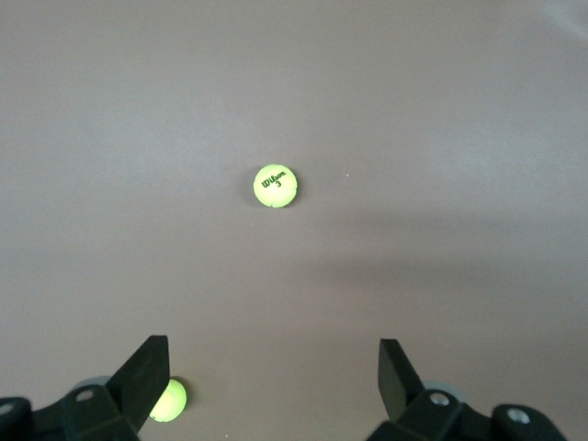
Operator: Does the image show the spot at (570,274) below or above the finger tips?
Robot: above
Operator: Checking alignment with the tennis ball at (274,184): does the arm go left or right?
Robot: left
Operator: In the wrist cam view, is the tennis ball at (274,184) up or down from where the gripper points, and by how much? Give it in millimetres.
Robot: up by 90 millimeters
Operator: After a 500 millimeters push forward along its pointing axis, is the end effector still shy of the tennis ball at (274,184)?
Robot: no
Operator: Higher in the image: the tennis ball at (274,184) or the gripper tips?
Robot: the tennis ball at (274,184)
